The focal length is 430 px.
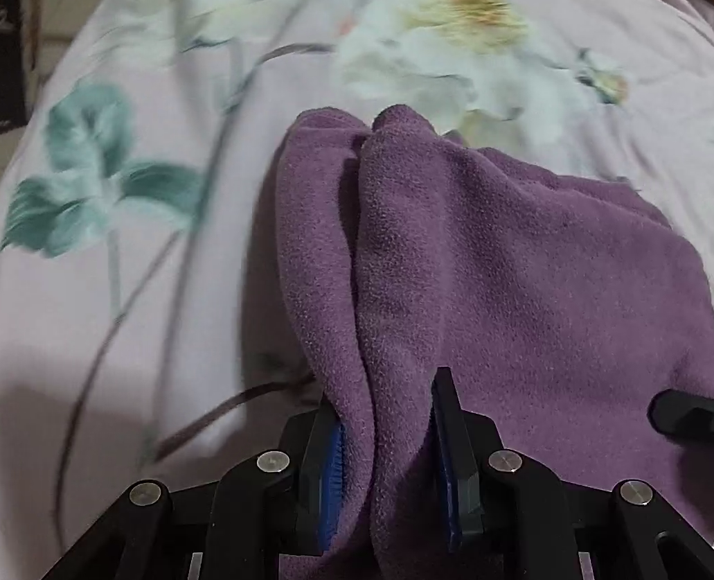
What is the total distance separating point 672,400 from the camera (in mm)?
143

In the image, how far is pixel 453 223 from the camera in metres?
0.123

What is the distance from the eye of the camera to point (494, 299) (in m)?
0.122

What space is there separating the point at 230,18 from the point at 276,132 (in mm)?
86

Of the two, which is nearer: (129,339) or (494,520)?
(494,520)

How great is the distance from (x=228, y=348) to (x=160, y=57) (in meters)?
0.156

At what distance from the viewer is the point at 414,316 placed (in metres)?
0.105

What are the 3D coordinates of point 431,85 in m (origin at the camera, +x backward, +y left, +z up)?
(-0.206, -0.038, 0.108)

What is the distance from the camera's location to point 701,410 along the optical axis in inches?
5.22

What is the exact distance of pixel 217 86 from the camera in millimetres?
180

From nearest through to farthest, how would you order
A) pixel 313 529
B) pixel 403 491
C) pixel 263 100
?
pixel 313 529 → pixel 403 491 → pixel 263 100

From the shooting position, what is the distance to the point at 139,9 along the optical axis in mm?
187

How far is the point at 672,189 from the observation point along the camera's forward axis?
0.277 meters

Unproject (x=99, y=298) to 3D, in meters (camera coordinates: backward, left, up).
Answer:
(-0.148, 0.103, -0.005)

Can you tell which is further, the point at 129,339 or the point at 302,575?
the point at 129,339

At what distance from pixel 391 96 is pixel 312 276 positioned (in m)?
0.128

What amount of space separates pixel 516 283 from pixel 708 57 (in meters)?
0.512

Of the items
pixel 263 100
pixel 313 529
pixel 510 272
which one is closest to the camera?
pixel 313 529

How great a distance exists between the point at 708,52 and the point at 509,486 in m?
0.574

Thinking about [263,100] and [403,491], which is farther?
[263,100]

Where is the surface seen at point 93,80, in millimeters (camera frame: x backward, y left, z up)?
(-171, 140, 105)

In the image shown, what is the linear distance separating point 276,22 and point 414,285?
0.162 m

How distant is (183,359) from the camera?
14.3cm
